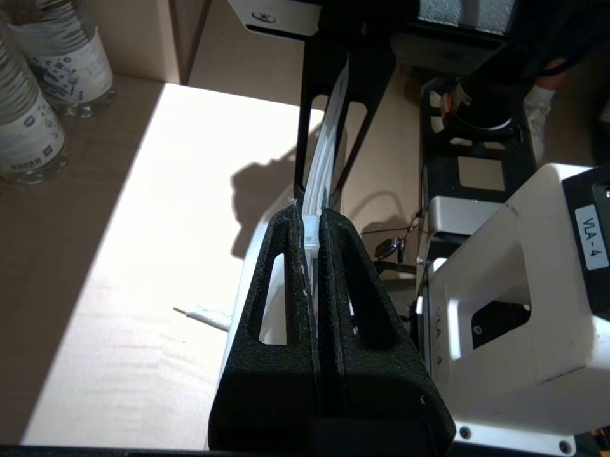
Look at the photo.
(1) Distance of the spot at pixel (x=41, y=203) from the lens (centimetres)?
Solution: 35.8 cm
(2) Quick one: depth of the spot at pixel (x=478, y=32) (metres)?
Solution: 0.164 m
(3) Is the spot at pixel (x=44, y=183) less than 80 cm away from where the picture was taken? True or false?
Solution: True
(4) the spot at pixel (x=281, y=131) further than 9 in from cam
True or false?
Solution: True
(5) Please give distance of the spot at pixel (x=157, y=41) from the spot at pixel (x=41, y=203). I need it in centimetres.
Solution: 19.4 cm
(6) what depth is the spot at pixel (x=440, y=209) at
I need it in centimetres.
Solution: 53.3 cm
